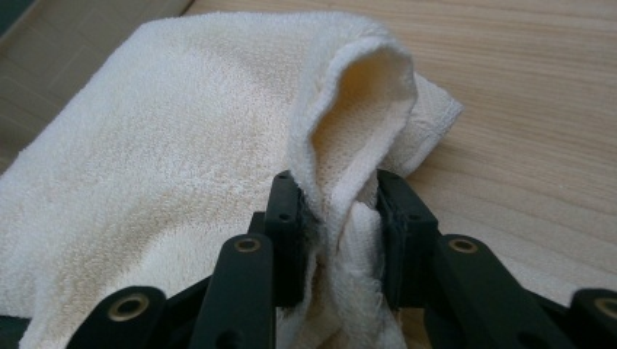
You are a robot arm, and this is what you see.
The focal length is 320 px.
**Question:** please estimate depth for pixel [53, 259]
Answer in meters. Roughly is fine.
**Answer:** Looking through the camera, pixel [53, 259] is about 0.10 meters away.

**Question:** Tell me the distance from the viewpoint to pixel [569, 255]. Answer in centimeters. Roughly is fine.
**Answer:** Along the camera's viewing axis, pixel [569, 255] is 10 centimeters out.

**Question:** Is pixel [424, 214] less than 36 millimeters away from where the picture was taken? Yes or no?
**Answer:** No.

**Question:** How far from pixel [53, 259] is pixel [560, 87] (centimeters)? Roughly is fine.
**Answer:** The direct distance between pixel [560, 87] and pixel [53, 259] works out to 19 centimeters.

